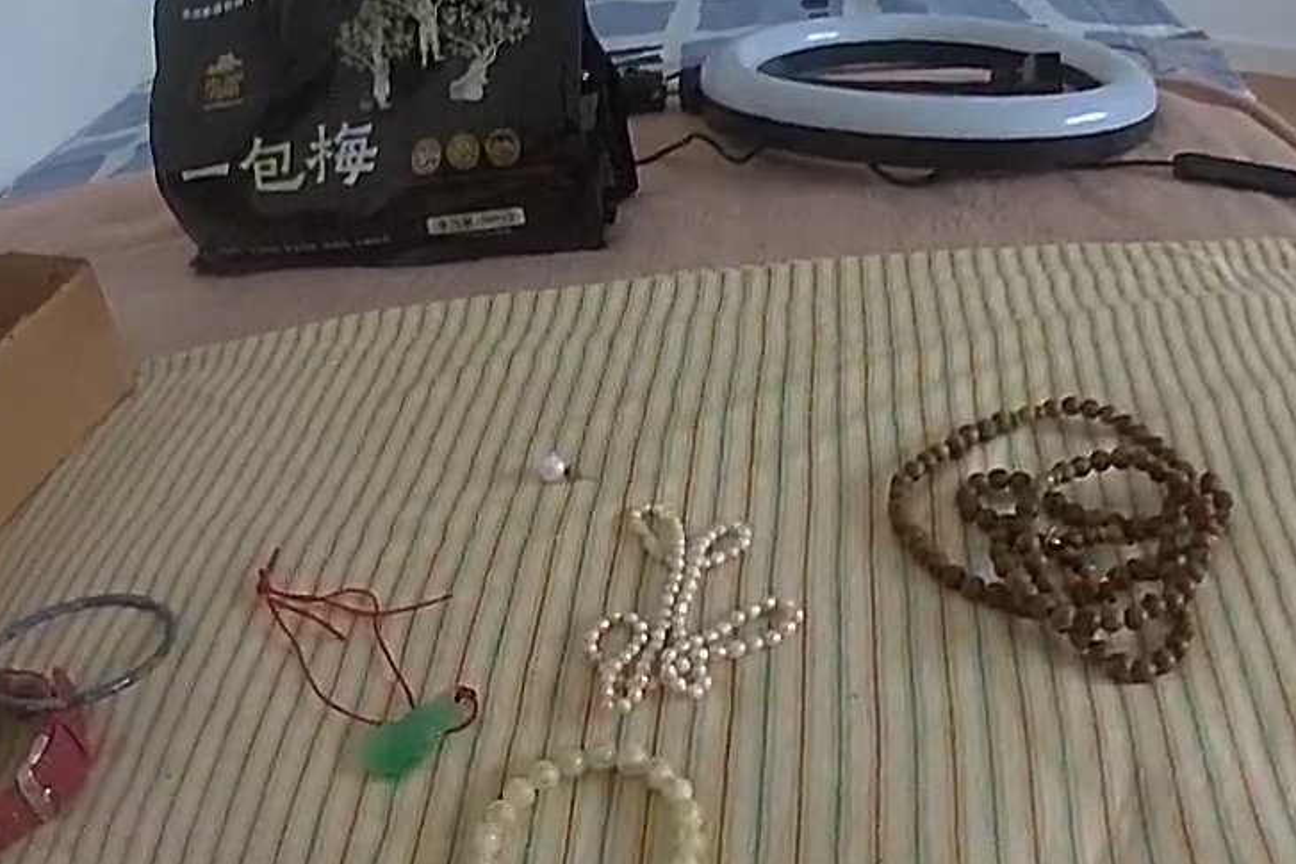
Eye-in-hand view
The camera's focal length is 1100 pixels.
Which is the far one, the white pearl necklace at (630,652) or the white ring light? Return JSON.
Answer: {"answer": "white ring light"}
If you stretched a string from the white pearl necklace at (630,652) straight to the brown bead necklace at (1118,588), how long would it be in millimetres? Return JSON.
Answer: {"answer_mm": 136}
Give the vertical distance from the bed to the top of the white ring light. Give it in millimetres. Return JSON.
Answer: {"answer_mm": 34}
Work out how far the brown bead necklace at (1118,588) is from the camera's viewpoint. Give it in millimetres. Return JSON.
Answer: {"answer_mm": 299}
